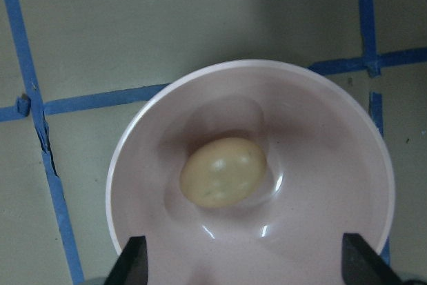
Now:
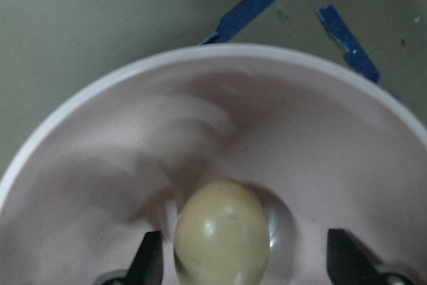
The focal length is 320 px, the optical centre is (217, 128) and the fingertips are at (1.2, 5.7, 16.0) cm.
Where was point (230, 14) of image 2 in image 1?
[321, 63]
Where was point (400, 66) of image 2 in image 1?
[398, 154]
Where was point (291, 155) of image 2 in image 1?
[302, 161]
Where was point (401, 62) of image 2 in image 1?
[399, 152]
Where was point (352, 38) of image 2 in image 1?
[381, 121]
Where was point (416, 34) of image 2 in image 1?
[418, 141]
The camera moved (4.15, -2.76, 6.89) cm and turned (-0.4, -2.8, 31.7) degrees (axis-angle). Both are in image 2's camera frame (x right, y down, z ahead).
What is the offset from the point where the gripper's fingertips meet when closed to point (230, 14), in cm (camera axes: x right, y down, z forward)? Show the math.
Match in image 1: (321, 63)
Lens distortion: small
With the camera's turn undone = (321, 63) rotated by (0.4, 2.8, -31.7) degrees = (287, 10)
Parallax in x = 287 − 230 = 57 px
Pixels from centre = 287 − 217 = 70 px
Depth = (focal length × move right − pixels from centre × move ahead) / parallax = (320 × 4.15 − 70 × 6.89) / 57 = (1328 − 482.3) / 57 = 845.7 / 57 = 14.8 cm
Right of the camera = (x − centre x) × depth / focal length = (230 − 217) × 14.8 / 320 = 0.6 cm
Down from the camera = (y − centre y) × depth / focal length = (14 − 128) × 14.8 / 320 = -5.3 cm
Offset = (right, down, depth) − fingertips = (0.6, -5.3, 14.8) − (1.2, 5.7, 16.0) = (-0.6, -11.0, -1.2) cm
Between the fingers? no
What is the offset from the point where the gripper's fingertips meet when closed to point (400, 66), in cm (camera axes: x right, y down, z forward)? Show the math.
Match in image 1: (398, 154)
Lens distortion: small
With the camera's turn undone = (398, 154) rotated by (0.4, 2.8, -31.7) degrees = (404, 46)
Parallax in y = 46 − 66 = -20 px
Pixels from centre = 46 − 128 = -82 px
Depth = (focal length × move down − pixels from centre × move ahead) / parallax = (320 × (-2.76) − (-82) × 6.89) / (-20) = (-883.2 − (-564.98)) / (-20) = -318.22 / (-20) = 15.9 cm
Right of the camera = (x − centre x) × depth / focal length = (400 − 217) × 15.9 / 320 = 9.1 cm
Down from the camera = (y − centre y) × depth / focal length = (66 − 128) × 15.9 / 320 = -3.1 cm
Offset = (right, down, depth) − fingertips = (9.1, -3.1, 15.9) − (1.2, 5.7, 16.0) = (7.9, -8.8, -0.1) cm
Between the fingers? no
